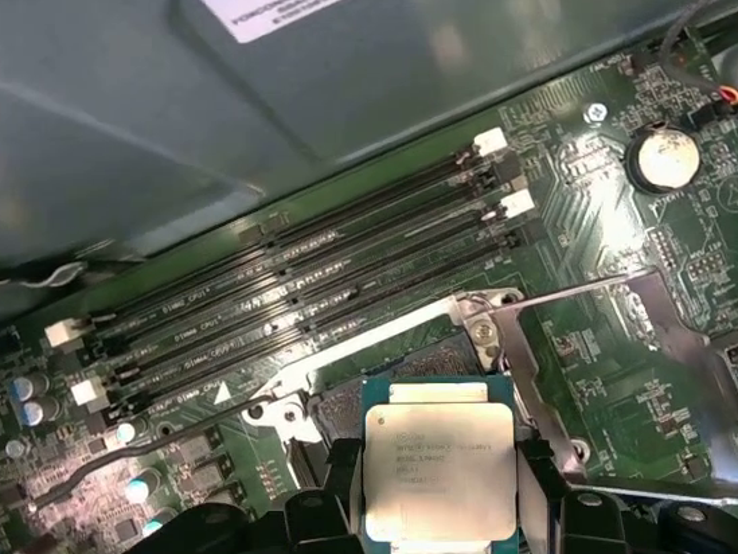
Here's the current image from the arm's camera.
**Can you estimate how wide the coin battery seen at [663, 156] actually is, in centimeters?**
About 2.4 centimeters.

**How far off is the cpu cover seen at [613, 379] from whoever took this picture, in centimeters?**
About 17.9 centimeters.

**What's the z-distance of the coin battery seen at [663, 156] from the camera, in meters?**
About 0.173 meters.

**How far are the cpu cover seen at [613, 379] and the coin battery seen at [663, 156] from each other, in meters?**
About 0.076 meters.

